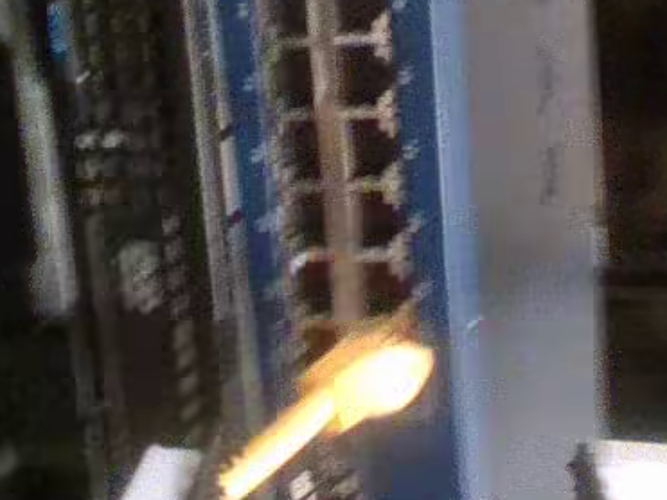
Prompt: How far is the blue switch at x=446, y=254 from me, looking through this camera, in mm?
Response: 209 millimeters or so.

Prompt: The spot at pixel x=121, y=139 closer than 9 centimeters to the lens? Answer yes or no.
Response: no

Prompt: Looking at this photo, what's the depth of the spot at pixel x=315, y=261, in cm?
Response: Around 21.8 centimeters.

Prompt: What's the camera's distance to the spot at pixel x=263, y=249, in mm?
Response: 220 millimeters or so.

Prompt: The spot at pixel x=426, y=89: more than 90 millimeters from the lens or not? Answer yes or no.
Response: yes

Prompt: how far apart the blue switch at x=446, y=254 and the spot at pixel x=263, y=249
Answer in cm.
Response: It comes to 3.7 centimeters.

